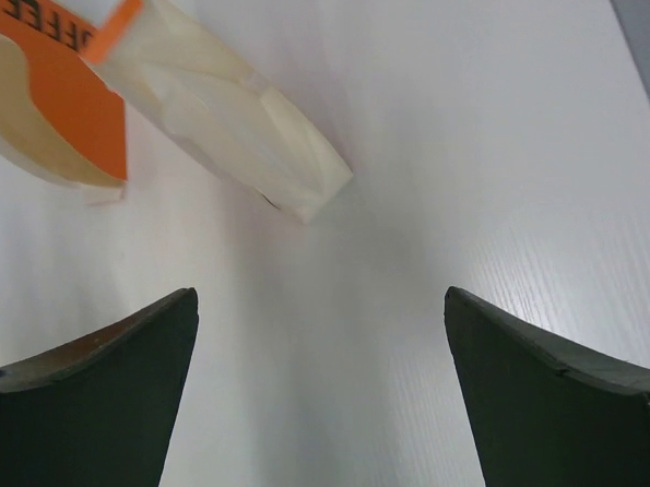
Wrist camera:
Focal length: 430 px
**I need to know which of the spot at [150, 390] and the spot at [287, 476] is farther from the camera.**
The spot at [287, 476].

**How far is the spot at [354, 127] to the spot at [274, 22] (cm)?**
11.6 cm.

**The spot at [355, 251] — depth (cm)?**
31.7 cm.

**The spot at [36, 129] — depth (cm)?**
32.1 cm.

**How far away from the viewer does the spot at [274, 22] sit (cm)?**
35.2 cm.

